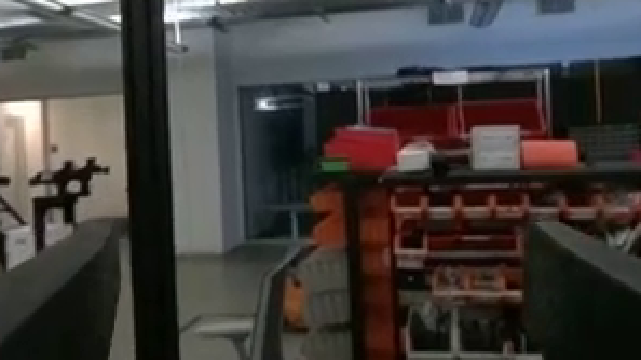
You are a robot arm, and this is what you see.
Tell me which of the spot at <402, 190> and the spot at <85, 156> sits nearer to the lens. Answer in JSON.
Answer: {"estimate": "spot at <402, 190>"}
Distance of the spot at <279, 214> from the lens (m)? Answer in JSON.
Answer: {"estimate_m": 5.41}
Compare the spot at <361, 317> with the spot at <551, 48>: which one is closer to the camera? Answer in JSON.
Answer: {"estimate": "spot at <361, 317>"}
